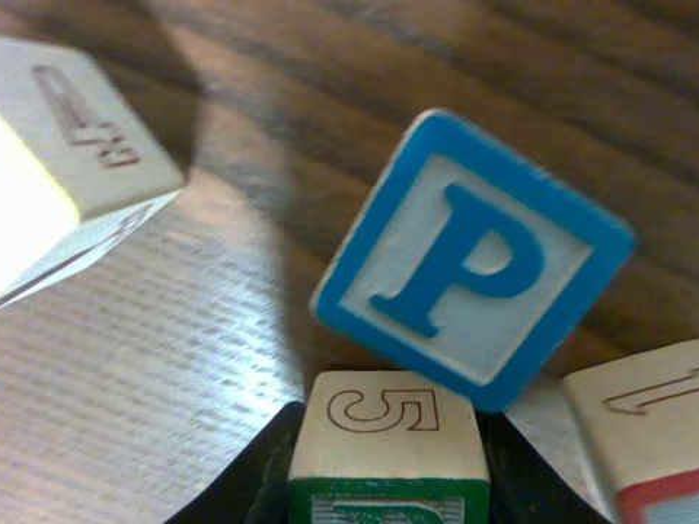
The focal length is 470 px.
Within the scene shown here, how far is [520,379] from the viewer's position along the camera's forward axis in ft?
0.20

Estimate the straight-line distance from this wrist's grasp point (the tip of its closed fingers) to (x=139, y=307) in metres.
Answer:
0.06

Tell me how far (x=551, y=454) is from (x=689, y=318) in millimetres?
39

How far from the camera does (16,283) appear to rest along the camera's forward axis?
0.230ft

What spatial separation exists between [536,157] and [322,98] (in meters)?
0.04

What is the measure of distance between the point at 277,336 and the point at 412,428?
0.03 meters

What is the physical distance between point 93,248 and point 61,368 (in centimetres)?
4.1

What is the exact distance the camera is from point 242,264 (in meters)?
0.10

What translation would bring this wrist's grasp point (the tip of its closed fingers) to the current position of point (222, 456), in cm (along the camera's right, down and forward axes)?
(-3.5, 1.1, 1.5)

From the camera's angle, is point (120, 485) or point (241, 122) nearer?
point (241, 122)

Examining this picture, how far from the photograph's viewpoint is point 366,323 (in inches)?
2.41

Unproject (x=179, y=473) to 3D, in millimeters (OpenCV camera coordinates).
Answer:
(-40, 50, 113)

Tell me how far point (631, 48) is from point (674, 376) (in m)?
0.06

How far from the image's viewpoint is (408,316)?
0.197 ft

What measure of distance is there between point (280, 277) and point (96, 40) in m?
0.05

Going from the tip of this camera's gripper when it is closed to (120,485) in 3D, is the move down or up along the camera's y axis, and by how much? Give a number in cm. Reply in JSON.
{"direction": "down", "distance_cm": 2.0}

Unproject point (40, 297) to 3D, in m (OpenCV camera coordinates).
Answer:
(-0.065, 0.008, 0.104)

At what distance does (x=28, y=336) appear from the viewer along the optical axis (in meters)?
0.11

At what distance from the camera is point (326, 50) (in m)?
0.08

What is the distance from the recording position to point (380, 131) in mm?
83

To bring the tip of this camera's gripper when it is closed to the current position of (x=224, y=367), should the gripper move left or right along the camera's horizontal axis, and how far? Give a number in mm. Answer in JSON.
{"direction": "left", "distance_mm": 32}

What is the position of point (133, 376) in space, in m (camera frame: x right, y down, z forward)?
(-0.047, 0.025, 0.107)

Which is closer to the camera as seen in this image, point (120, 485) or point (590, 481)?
point (590, 481)

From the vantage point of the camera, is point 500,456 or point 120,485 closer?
point 500,456

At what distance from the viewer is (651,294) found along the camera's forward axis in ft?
0.28
